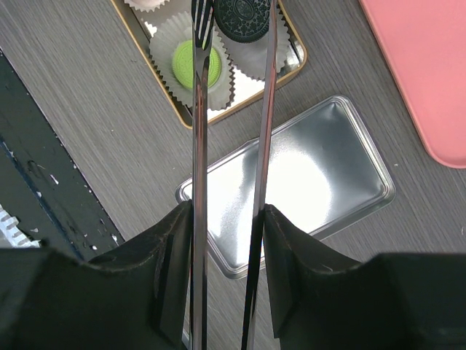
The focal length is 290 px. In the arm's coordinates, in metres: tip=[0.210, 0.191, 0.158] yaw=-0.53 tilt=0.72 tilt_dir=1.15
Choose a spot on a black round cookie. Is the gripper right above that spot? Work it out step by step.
Black round cookie: at (242, 20)
Where the gripper would land: (243, 170)
Error right in the image ≈ 0.006 m
Error up in the image ≈ 0.088 m
Image right, in the arm's axes = (cos(yaw), sin(yaw)) = (cos(-0.53), sin(-0.53)) = (0.863, -0.506)
Image up, in the arm's axes = (-sin(yaw), cos(yaw)) = (0.506, 0.863)
Move = error right × image right + error up × image up = 0.006 × (0.863, -0.506) + 0.088 × (0.506, 0.863) = (0.050, 0.073) m
Target = tip + move = (0.210, 0.191) + (0.050, 0.073) = (0.260, 0.264) m
Distance to move = √(0.050² + 0.073²) = 0.088 m
Lined up (within 0.02 m)? 0.088 ≥ 0.02, so no
